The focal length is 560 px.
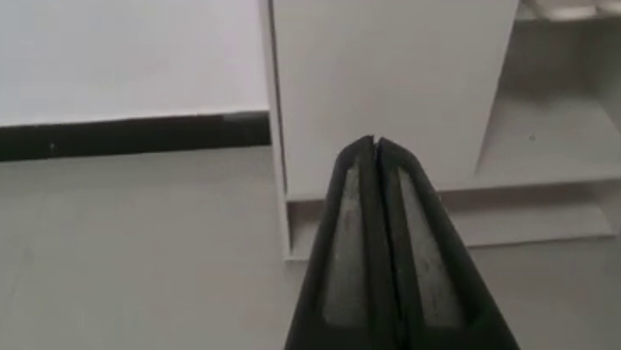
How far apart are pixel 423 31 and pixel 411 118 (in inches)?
3.77

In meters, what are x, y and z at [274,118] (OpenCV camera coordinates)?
(-0.034, -0.054, 0.531)

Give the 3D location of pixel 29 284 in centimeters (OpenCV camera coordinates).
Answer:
(-35.0, 13.7, 70.2)

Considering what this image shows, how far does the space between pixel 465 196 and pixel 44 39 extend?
1.942 feet

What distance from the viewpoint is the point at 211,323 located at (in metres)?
0.655

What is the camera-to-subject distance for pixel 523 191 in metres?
0.764

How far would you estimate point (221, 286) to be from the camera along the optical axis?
2.265 ft

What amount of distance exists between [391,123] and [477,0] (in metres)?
0.142

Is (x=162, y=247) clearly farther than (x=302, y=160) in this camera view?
Yes

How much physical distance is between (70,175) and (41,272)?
162 millimetres

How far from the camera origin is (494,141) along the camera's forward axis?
68.7 cm

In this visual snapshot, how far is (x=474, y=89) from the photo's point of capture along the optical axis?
53.8 cm

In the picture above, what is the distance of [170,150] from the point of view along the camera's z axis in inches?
33.54

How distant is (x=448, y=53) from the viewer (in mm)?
506

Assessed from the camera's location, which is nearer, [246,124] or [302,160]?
[302,160]

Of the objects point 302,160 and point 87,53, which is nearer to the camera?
point 302,160

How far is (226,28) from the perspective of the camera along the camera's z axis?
2.412ft

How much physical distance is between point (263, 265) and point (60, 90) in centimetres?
37.5

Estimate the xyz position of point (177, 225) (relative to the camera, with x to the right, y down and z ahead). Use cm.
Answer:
(-17.9, 6.8, 75.6)

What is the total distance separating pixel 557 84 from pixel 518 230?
0.701 ft

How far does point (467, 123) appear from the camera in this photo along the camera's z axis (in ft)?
1.860
